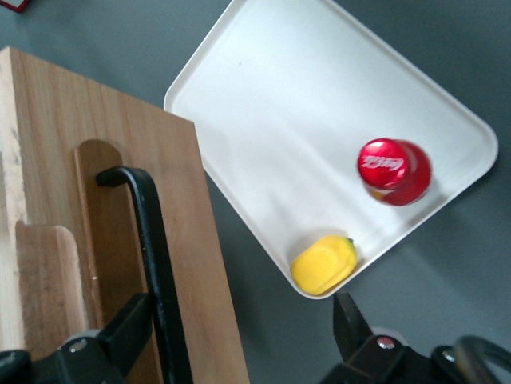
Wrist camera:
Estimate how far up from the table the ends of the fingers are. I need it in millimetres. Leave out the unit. 235
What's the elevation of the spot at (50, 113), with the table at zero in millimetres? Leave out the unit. 274
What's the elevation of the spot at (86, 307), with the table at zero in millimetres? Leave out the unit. 278
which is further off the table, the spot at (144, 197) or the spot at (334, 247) spot at (144, 197)
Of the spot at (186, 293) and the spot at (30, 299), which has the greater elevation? spot at (30, 299)
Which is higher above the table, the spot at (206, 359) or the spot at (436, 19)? spot at (206, 359)
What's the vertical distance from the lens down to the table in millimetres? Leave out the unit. 368
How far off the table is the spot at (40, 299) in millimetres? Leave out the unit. 292
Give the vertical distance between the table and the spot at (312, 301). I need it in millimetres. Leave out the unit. 0
